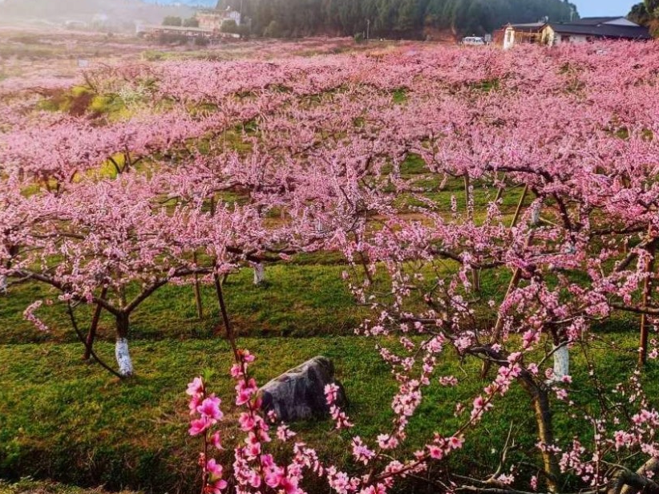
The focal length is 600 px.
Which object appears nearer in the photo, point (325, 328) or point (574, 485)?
point (574, 485)

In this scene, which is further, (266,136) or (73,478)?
(266,136)

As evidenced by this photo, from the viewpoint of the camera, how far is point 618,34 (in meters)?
64.4

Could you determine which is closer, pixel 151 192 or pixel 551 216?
pixel 151 192

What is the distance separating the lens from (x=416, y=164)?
27.5 metres

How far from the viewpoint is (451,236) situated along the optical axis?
11215 mm

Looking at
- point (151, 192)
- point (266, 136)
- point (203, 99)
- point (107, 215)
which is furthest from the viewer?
point (203, 99)

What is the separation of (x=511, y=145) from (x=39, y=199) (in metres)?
11.9

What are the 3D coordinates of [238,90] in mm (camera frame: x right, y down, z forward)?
(-5389, -9383, 35349)

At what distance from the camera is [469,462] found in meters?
9.85

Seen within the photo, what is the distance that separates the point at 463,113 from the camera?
23.9m

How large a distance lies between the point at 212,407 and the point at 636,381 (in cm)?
1036

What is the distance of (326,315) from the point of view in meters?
15.1

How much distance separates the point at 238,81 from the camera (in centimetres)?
3611

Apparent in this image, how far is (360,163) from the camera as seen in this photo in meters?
18.6

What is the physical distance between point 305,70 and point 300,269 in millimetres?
27495

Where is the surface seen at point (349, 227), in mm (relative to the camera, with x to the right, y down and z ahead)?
(445, -443, 12759)

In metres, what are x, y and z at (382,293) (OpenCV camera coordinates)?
(1.37, 1.16, 15.42)

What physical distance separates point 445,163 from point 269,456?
466 inches

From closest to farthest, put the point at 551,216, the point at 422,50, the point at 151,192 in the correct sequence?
the point at 151,192, the point at 551,216, the point at 422,50

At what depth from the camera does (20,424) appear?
11.2 metres

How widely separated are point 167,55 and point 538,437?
54.0m

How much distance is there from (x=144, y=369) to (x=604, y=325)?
1016cm
